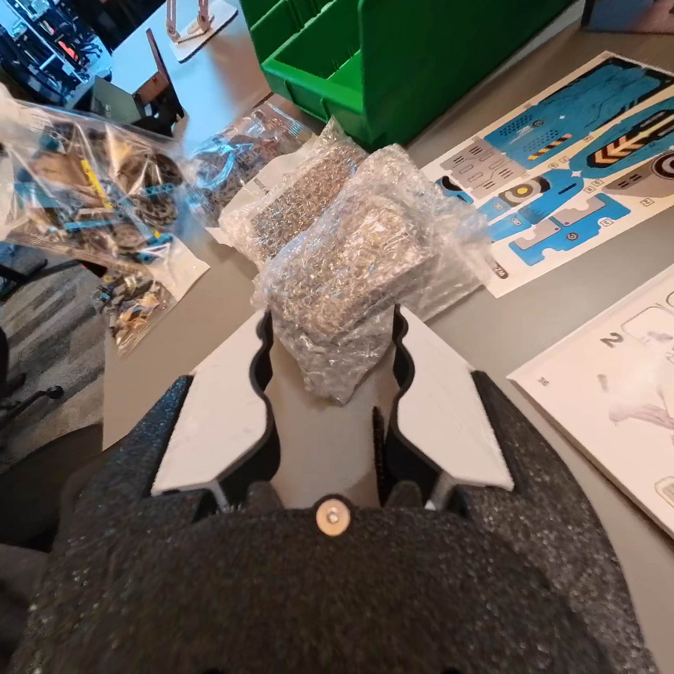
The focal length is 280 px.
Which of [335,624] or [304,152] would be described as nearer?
[335,624]

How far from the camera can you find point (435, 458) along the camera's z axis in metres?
0.066

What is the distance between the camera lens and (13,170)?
26.6cm

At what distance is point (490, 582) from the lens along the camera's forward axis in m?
0.044

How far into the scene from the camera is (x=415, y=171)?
17.8cm

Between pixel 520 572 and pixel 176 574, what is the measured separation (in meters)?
0.054

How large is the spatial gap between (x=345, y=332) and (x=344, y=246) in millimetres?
48

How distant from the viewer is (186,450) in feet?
0.221

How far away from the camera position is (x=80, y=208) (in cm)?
28.2

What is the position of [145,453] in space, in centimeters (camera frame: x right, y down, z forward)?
(-4.5, 2.8, 6.7)

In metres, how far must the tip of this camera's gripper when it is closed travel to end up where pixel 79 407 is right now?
1.843

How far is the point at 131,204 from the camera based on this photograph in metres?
0.297

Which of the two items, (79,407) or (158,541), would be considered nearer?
(158,541)

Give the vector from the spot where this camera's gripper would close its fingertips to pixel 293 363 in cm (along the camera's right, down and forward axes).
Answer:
(-3.0, 3.4, 5.2)

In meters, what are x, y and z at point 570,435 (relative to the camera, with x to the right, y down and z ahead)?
(0.106, 0.045, 0.128)

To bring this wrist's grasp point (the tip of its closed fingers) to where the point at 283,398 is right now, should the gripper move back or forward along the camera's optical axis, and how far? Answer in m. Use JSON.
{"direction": "forward", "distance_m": 0.044}

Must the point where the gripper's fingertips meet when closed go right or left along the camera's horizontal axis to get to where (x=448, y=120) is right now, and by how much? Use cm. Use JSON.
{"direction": "right", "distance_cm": 9.5}

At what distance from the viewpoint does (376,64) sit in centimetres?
18.2

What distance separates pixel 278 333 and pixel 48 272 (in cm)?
316.1

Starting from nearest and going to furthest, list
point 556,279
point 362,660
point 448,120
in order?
1. point 362,660
2. point 556,279
3. point 448,120

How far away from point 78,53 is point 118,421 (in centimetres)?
737.2

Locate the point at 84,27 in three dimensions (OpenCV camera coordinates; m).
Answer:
(-4.135, -5.067, 4.636)

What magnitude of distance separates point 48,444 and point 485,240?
432 millimetres

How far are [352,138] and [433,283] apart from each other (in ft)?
0.573

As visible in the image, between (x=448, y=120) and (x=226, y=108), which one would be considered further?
(x=226, y=108)

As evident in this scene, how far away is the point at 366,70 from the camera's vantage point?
0.181 meters

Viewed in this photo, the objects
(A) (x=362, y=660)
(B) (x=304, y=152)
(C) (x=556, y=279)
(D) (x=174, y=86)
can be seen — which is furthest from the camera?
(D) (x=174, y=86)
